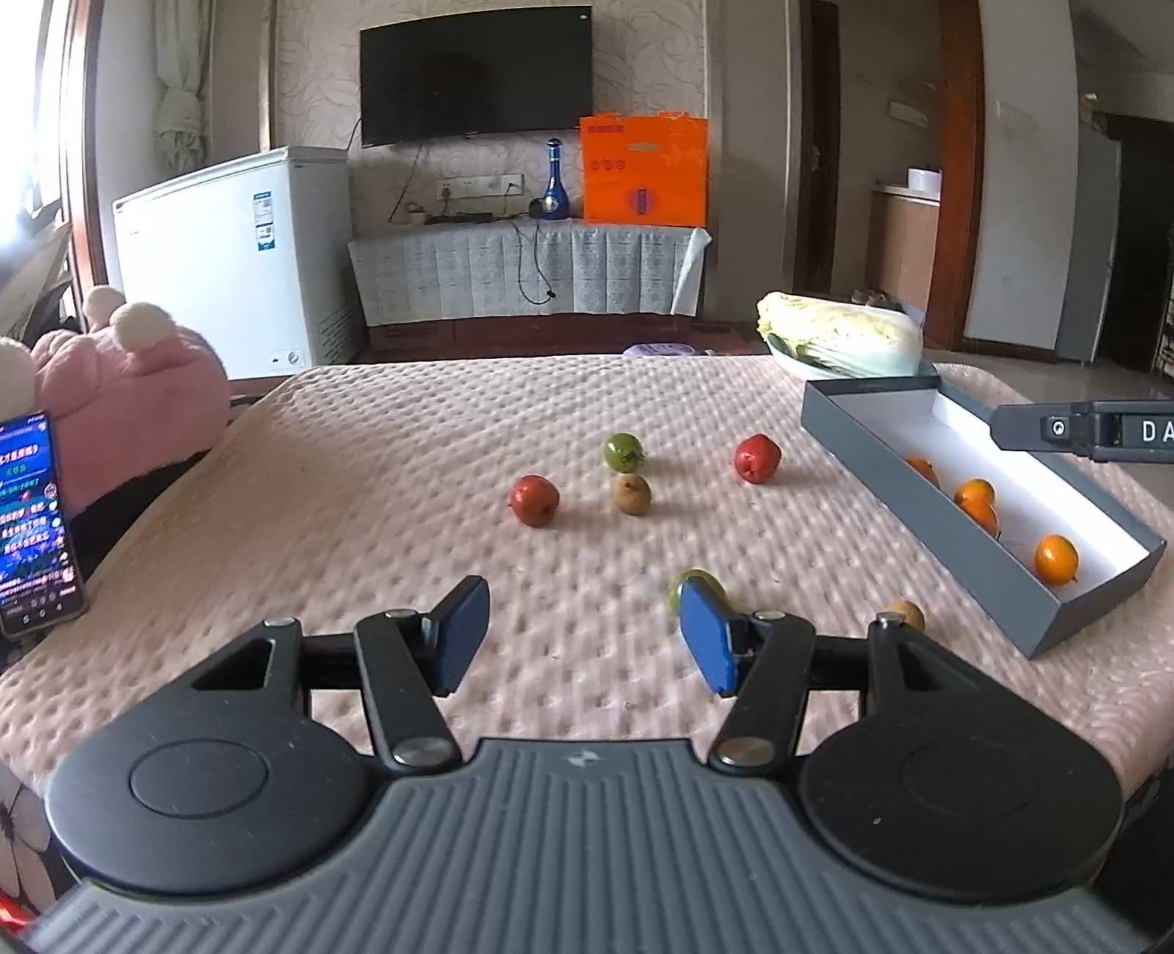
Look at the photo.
the red fruit at (x=532, y=498), width
Give it in centimeters. Round it.
Answer: approx. 3 centimetres
The red fruit at (x=532, y=498) to the pink plush toy at (x=136, y=395), how far, in centimeters? Round it.
Answer: approx. 34 centimetres
Looking at this photo, what's the depth of the grey box at (x=1037, y=617), in centimeters? Round it.
Answer: approx. 21 centimetres
